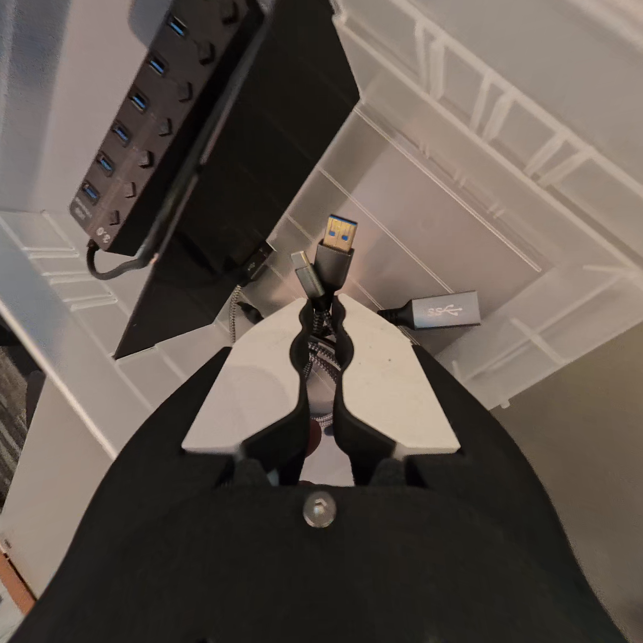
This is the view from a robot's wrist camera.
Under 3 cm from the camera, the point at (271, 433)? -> No.
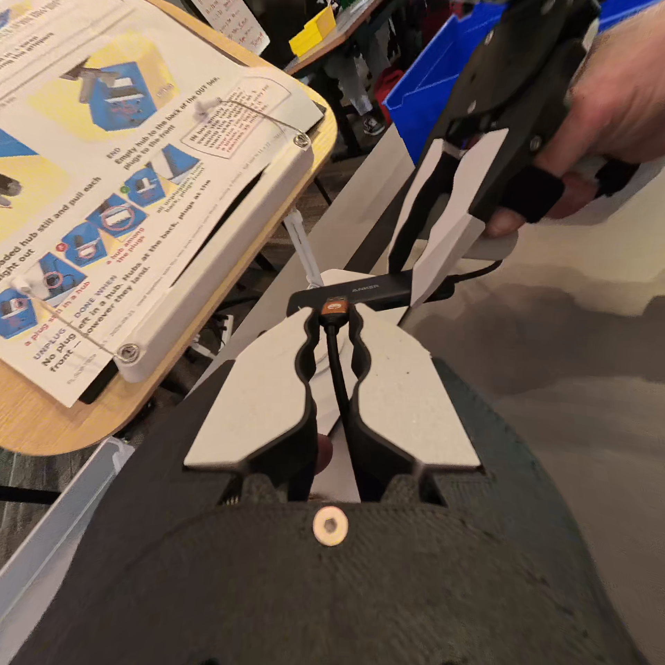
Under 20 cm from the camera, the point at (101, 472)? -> No.
